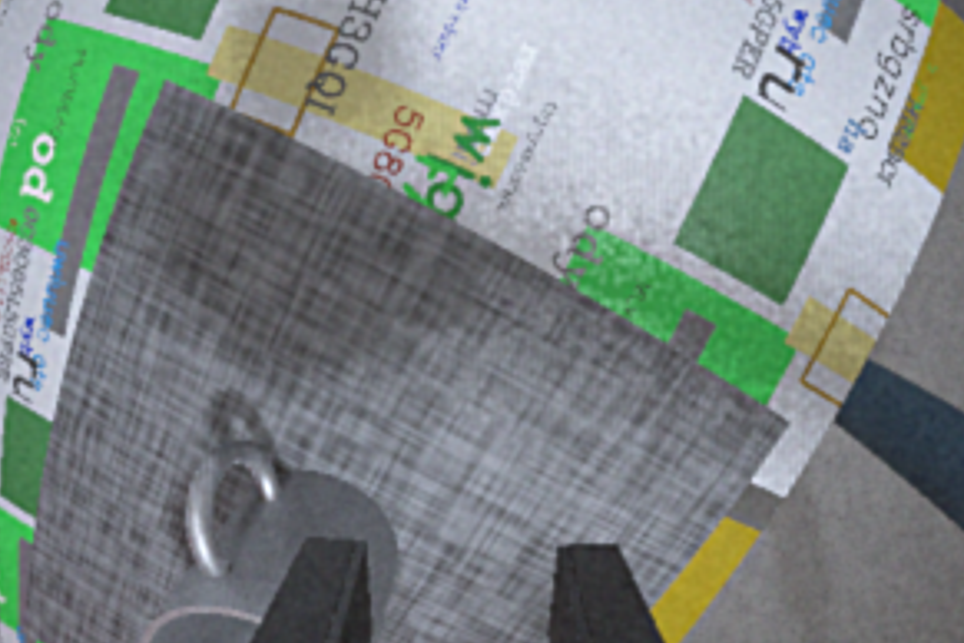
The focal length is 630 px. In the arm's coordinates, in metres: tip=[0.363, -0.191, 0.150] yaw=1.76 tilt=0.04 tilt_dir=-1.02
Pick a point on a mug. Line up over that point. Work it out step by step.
Mug: at (253, 571)
Spot straight below the gripper: (481, 354)
Offset right in the picture ≈ -0.078 m
Offset up in the picture ≈ -0.059 m
Picture right, in the arm's axes = (cos(yaw), sin(yaw)) = (cos(1.76), sin(1.76)) = (-0.188, 0.982)
Picture up, in the arm's axes = (-sin(yaw), cos(yaw)) = (-0.982, -0.188)
Move = offset right × picture right + offset up × picture up = -0.078 × (-0.188, 0.982) + (-0.059) × (-0.982, -0.188) = (0.073, -0.066) m
New position = tip + move = (0.363, -0.191) + (0.073, -0.066) = (0.436, -0.257) m
Length of the move = √(0.073² + (-0.066)²) = 0.098 m
Lined up before moving (within 0.02 m)? 0.098 ≥ 0.02, so no
